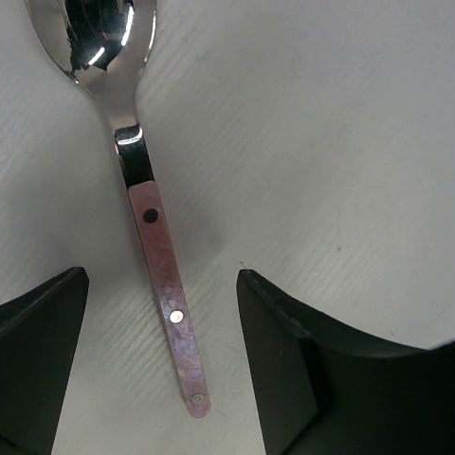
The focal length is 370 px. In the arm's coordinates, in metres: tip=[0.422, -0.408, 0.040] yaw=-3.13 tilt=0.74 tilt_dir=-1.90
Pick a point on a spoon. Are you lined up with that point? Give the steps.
Spoon: pixel (160, 247)
Where the gripper would land if lowered vertically: (161, 275)
Gap right in the image ≈ -0.001 m
Gap up in the image ≈ 0.012 m
Image right, in the arm's axes = (cos(yaw), sin(yaw)) = (cos(-3.13), sin(-3.13)) = (-1.000, -0.012)
Image up, in the arm's axes = (-sin(yaw), cos(yaw)) = (0.012, -1.000)
Move = gap right × image right + gap up × image up = -0.001 × (-1.000, -0.012) + 0.012 × (0.012, -1.000) = (0.001, -0.012) m
Goal = tip + move = (0.422, -0.408) + (0.001, -0.012) = (0.423, -0.420) m
Distance to move = √(0.001² + (-0.012)²) = 0.012 m
Lined up (within 0.02 m)? 0.012 < 0.02, so yes
